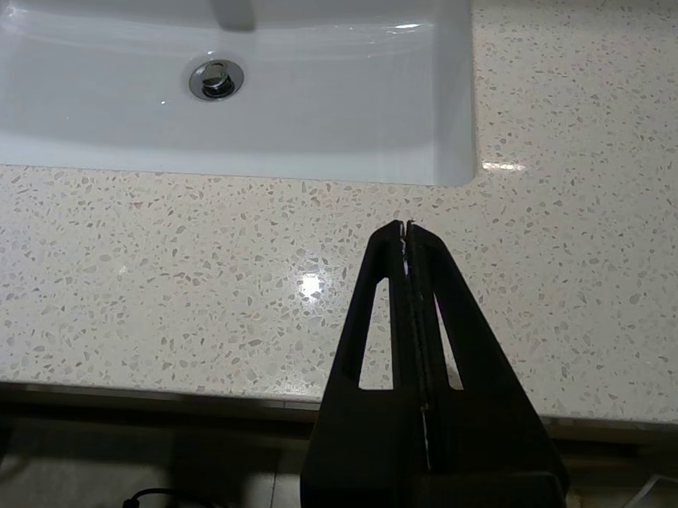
Point (65, 13) sits deeper in the scene than point (673, 443), by 292 millimetres.
The estimated distance from point (513, 254) to point (284, 219) is 132 millimetres.
Seen from the camera, point (284, 219) lies at a depth of 280 millimetres.
The camera is separated from point (661, 386) by 231 millimetres.
The estimated depth of point (577, 413) from the camera is 228 millimetres.
In the real scene, point (577, 413) and point (65, 13) are separated by 614 millimetres, point to point.
